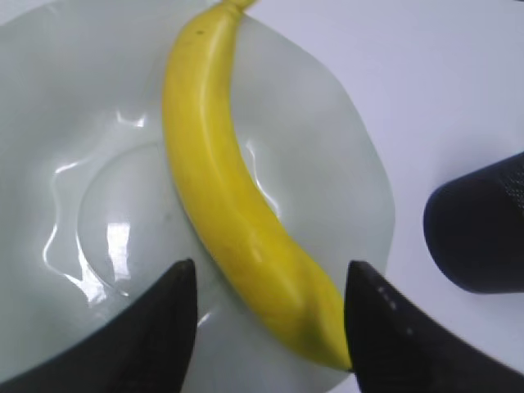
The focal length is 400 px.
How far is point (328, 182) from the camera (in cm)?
21.1
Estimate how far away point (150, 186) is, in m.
0.223
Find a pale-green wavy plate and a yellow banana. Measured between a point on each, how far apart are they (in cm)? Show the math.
Pale-green wavy plate: pixel (82, 122), depth ≈ 21.5 cm
Yellow banana: pixel (222, 189), depth ≈ 19.2 cm
Offset in the image plane ≈ 8.4 cm
Depth offset = 21.5 - 19.2 = 2.3 cm
Total distance = √(offset in the image plane² + depth offset²) = √(8.4² + 2.3²) = 8.7 cm
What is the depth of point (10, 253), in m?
0.190
